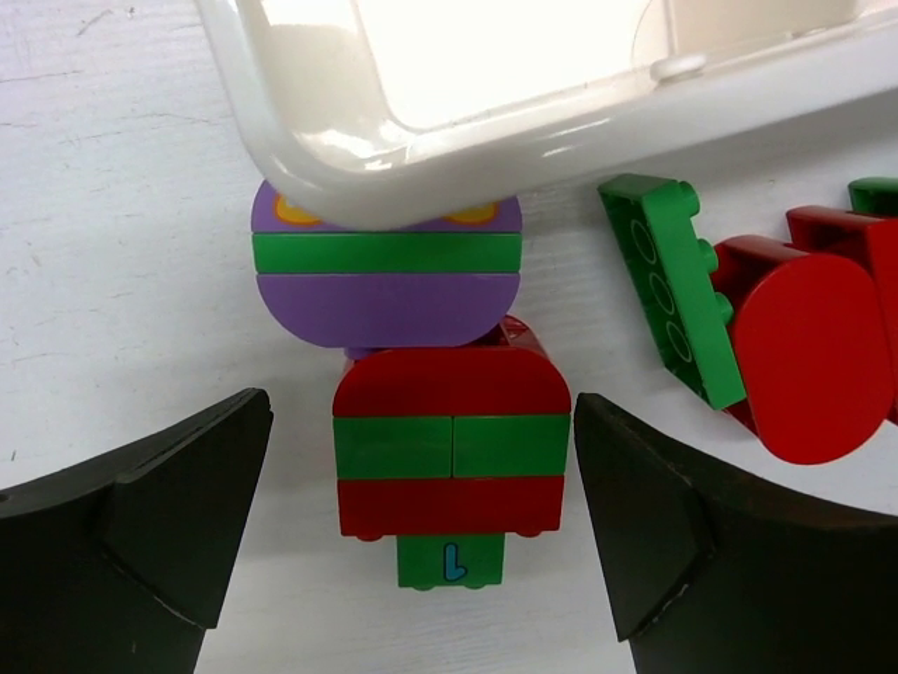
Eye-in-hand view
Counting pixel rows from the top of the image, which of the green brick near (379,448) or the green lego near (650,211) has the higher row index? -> the green brick
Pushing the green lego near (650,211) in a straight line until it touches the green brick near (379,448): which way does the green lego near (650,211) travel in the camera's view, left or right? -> left
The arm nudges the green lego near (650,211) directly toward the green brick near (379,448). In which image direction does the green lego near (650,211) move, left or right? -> left
